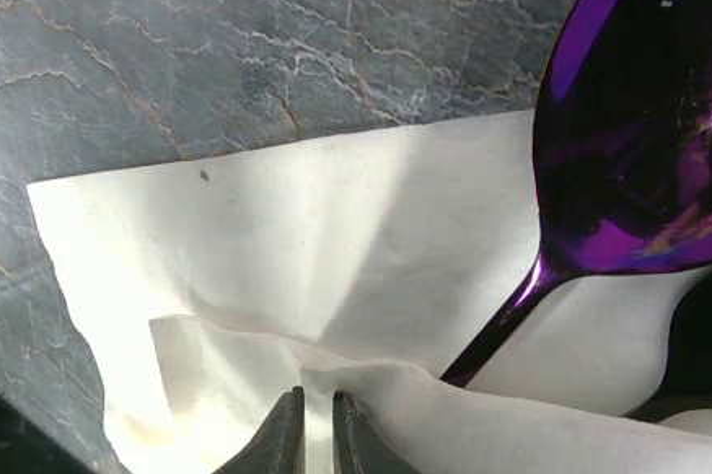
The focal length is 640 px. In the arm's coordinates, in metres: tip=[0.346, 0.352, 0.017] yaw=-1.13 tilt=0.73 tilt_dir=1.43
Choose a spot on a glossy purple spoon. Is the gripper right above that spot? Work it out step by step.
Glossy purple spoon: at (698, 108)
Where the gripper would land: (324, 405)
Offset right in the image ~ 0.062 m
Offset up in the image ~ 0.073 m
Image right, in the arm's axes = (cos(yaw), sin(yaw)) = (cos(-1.13), sin(-1.13)) = (0.427, -0.904)
Image up, in the arm's axes = (-sin(yaw), cos(yaw)) = (0.904, 0.427)
Move = offset right * image right + offset up * image up = 0.062 * (0.427, -0.904) + 0.073 * (0.904, 0.427) = (0.092, -0.025) m
New position = tip + move = (0.346, 0.352) + (0.092, -0.025) = (0.438, 0.327) m
Length of the move = sqrt(0.092**2 + (-0.025)**2) = 0.095 m
Lined up (within 0.02 m)? 0.095 >= 0.02, so no
